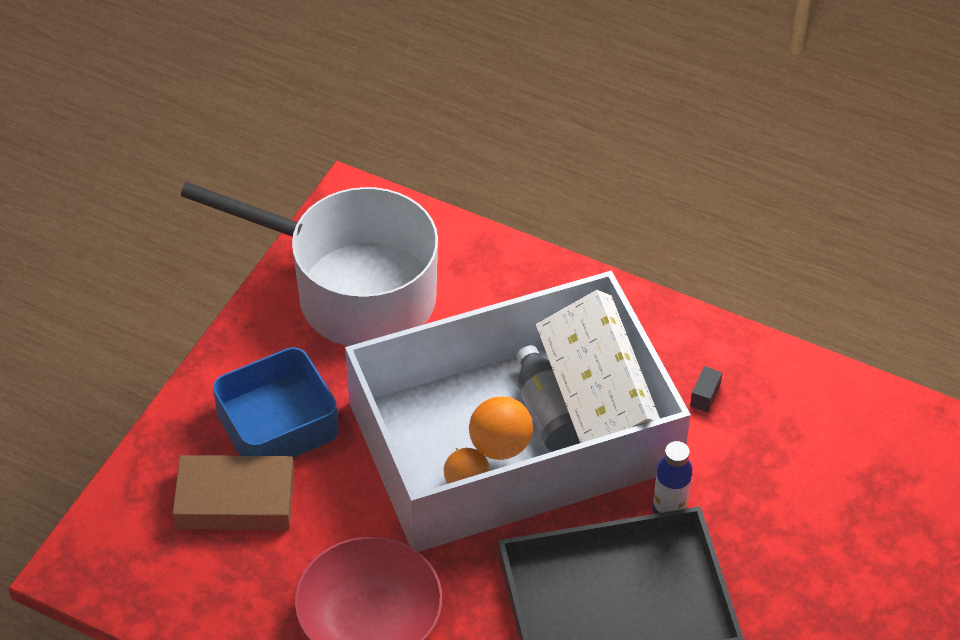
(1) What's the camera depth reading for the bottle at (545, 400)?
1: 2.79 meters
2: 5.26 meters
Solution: 1
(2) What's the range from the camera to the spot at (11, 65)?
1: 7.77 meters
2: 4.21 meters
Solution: 2
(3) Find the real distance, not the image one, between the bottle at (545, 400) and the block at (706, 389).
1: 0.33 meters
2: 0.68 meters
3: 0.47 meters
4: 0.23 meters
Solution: 4
